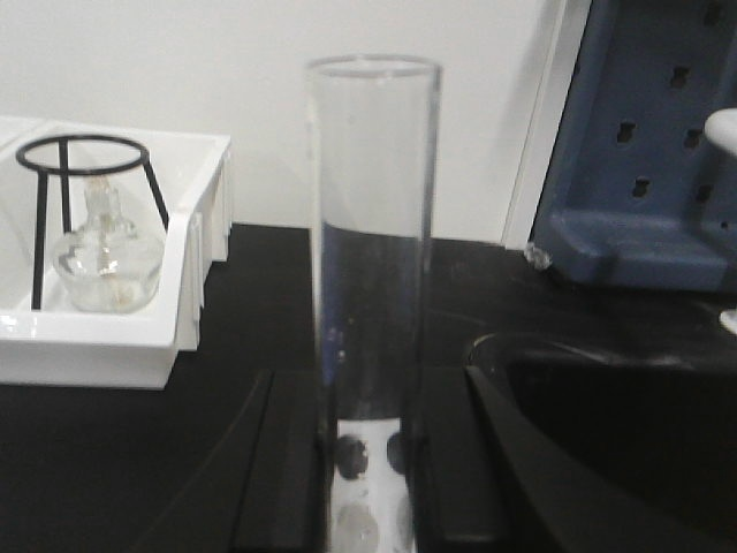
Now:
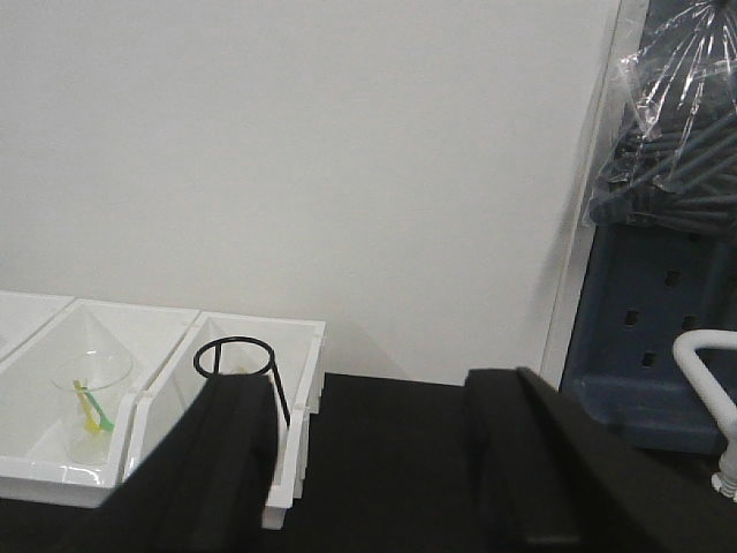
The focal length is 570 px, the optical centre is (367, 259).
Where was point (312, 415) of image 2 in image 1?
[217, 264]
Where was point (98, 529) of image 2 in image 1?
on the gripper
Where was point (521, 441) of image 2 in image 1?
on the gripper
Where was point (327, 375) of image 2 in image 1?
[240, 225]
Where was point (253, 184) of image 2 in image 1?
out of view
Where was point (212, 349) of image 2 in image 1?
[52, 147]
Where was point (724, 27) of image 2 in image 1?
out of view
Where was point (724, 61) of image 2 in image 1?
out of view
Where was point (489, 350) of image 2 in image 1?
[447, 188]
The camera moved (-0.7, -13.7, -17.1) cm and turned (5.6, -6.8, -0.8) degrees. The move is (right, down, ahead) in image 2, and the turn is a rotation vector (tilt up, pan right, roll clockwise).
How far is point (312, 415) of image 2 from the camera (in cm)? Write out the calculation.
Same point in image 1: (217, 264)
Lens distortion: small
With the camera's turn undone = (217, 264) rotated by (-5.6, 6.8, 0.8) degrees = (286, 318)
Shift in y = 318 − 415 = -97 px
Pixels from centre = 318 − 259 = 59 px
Depth = (focal length × move down − pixels from centre × move ahead) / shift = (570 × (-13.7) − 59 × (-17.1)) / (-97) = (-7809 − (-1008.9)) / (-97) = -6800.1 / (-97) = 70.1 cm
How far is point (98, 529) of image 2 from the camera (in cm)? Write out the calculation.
Same point in image 1: it moves with the camera, so can't triangulate
Depth ≈ 7.0 cm
